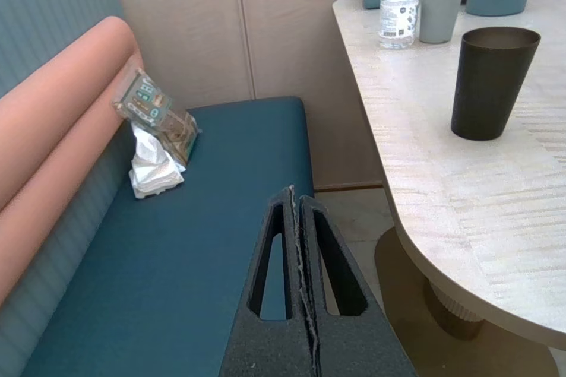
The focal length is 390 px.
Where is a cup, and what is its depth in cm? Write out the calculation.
Location: (491, 81)
Edges: (486, 140), (502, 27)
Size in the image = sqrt((502 - 486)^2 + (140 - 27)^2) = 114 px
Real size ≈ 13.3 cm
Depth = focal length * real size / size in the image = 390 * 13.3 / 114 = 45.5 cm
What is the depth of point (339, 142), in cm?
154.8
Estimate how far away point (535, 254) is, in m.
0.340
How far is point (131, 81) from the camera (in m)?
1.039
